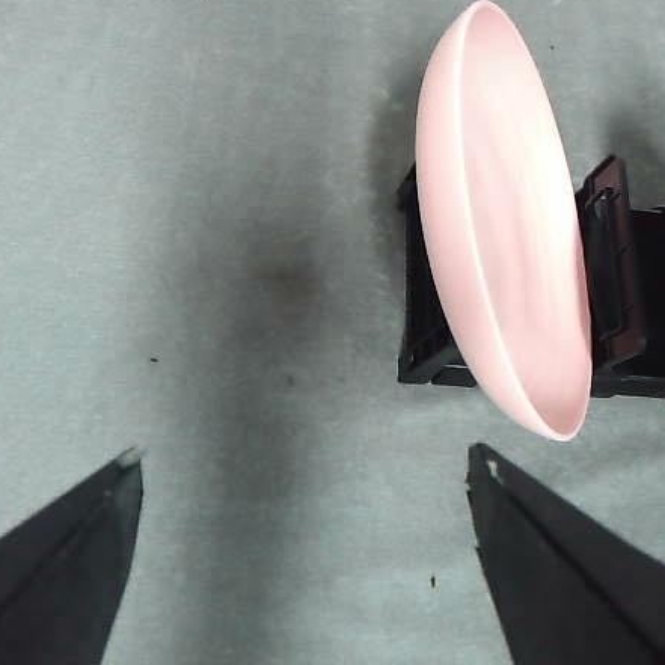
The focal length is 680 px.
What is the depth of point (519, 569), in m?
0.098
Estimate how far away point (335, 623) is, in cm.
33.4
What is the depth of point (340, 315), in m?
0.388
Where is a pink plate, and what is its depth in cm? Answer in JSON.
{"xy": [498, 213], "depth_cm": 37.3}
